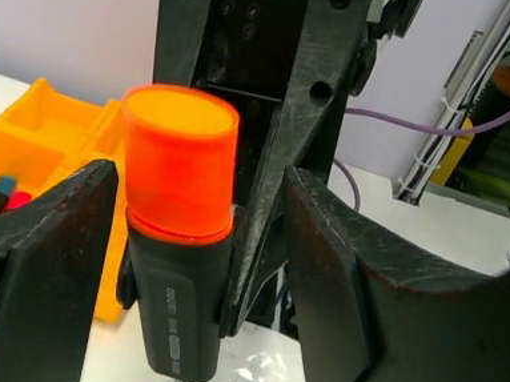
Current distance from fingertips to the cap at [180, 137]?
about 44 millimetres
